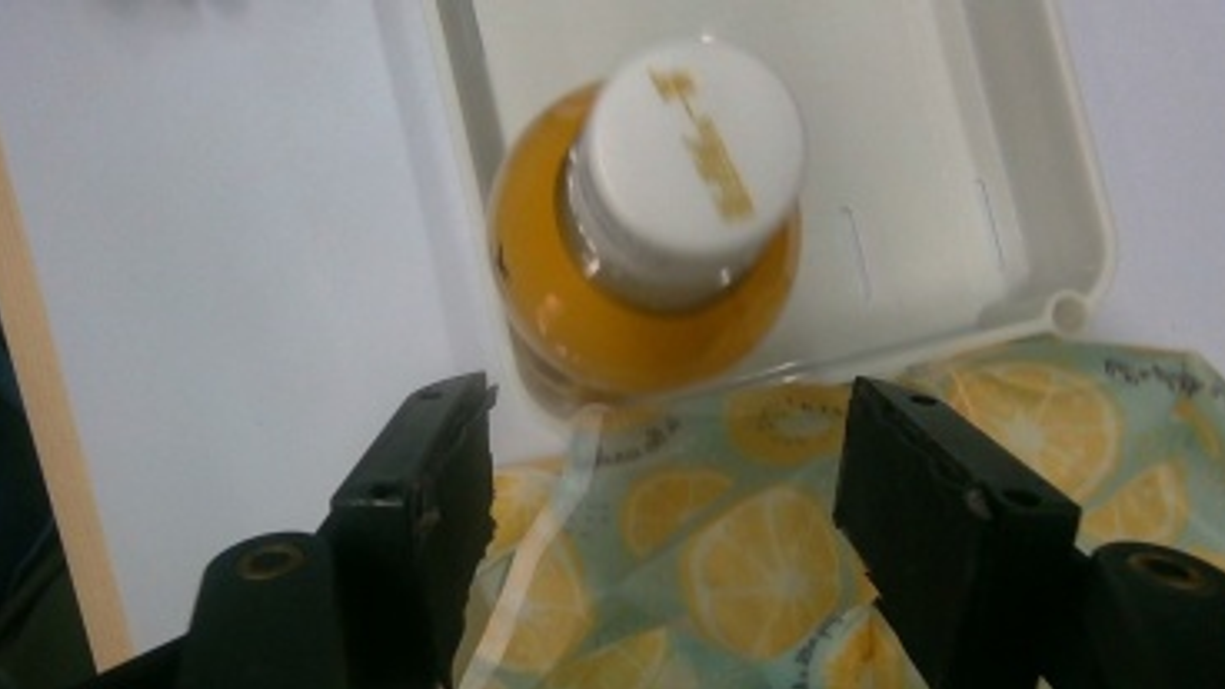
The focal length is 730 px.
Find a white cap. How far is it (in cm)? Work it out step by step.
Location: (690, 148)
Opposite edges: (585, 124), (779, 221)
Apparent size = sqrt((779 - 585)^2 + (221 - 124)^2) = 217 px
Actual size ≈ 2.8 cm
Depth = focal length * actual size / apparent size = 730 * 2.8 / 217 = 9.4 cm
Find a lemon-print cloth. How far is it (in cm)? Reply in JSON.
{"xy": [690, 670], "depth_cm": 25.2}
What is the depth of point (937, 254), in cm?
27.1
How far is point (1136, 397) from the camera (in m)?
0.20
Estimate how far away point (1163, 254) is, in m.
0.28
